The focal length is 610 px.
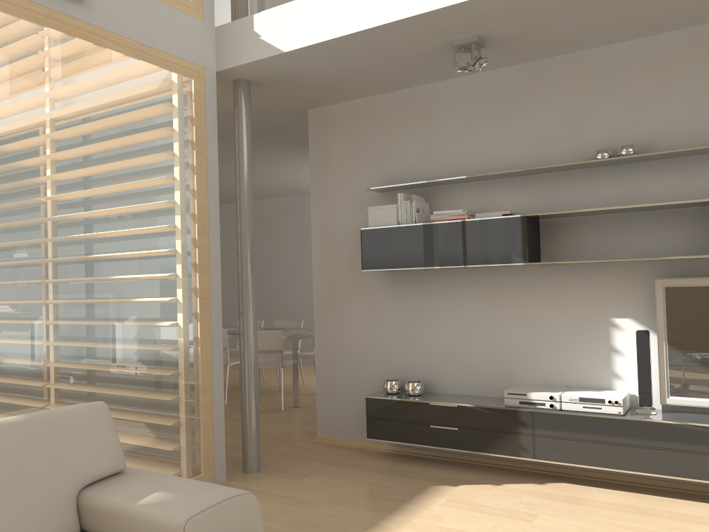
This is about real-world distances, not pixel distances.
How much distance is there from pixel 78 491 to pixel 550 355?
2.92m

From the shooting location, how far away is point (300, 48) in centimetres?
372

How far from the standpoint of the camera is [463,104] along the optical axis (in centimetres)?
433

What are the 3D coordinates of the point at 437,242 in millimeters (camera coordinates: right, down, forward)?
(557, -159, 4096)

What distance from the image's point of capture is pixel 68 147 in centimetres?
315

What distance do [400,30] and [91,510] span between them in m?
2.84

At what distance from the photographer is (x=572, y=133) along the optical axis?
3931mm

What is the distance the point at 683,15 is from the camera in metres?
3.42

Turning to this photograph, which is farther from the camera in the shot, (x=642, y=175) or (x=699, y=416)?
(x=642, y=175)

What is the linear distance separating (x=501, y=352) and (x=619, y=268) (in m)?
0.94

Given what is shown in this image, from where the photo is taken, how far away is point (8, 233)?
9.44 ft

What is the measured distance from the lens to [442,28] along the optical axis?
11.5 ft

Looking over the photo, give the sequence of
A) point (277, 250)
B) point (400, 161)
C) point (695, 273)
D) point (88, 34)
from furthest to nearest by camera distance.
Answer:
1. point (277, 250)
2. point (400, 161)
3. point (695, 273)
4. point (88, 34)

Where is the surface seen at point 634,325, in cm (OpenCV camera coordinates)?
(170, 36, 373)

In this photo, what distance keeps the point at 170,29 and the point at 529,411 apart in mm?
3212

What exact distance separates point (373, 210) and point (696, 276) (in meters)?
2.07

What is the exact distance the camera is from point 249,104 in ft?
14.0

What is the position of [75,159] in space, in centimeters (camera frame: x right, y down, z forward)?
(-145, -55, 319)

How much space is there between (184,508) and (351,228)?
3089 mm

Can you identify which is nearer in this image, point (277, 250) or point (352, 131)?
point (352, 131)

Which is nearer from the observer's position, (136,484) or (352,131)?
(136,484)

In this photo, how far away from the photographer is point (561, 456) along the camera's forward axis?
3.66 metres

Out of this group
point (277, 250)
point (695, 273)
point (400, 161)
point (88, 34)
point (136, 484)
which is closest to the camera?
point (136, 484)
